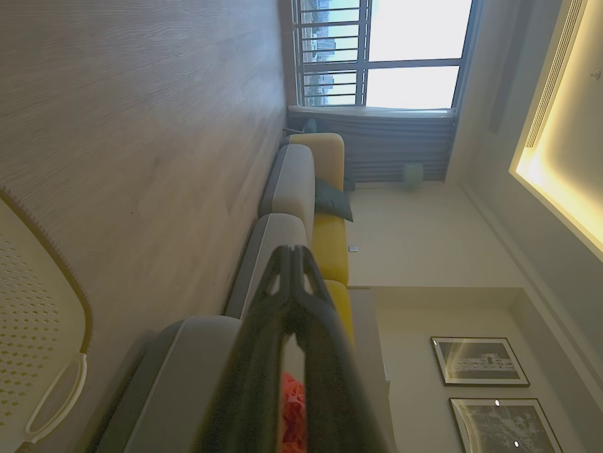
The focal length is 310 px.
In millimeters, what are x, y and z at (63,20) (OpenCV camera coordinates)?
(-460, -398, 553)

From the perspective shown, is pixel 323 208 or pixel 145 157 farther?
pixel 323 208

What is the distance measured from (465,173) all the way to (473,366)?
292.4 cm

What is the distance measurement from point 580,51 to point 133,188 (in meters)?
4.064

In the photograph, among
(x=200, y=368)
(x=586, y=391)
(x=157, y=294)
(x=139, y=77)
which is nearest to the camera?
(x=200, y=368)

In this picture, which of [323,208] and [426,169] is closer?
[323,208]

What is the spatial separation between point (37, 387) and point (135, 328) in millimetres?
425

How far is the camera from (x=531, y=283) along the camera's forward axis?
314.7cm

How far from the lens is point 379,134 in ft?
13.946

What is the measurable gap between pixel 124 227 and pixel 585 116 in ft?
12.984

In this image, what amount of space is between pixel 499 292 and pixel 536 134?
1.848 metres

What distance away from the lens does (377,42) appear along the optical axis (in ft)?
13.242

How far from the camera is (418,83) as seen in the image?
14.517 ft

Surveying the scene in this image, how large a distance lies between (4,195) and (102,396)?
557 mm

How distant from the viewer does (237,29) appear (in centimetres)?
172.6

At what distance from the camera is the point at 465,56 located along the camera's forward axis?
410.0 cm

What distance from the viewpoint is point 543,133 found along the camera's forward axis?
337.8 centimetres

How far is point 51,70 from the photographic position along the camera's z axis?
0.535 metres

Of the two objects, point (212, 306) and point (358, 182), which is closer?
point (212, 306)

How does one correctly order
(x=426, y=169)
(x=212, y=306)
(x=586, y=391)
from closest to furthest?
(x=212, y=306) → (x=586, y=391) → (x=426, y=169)

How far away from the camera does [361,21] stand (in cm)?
381.3

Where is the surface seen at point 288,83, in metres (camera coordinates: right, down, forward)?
(-0.171, -1.821, 3.846)

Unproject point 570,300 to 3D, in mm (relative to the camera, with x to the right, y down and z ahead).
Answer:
(2555, 704, 2856)
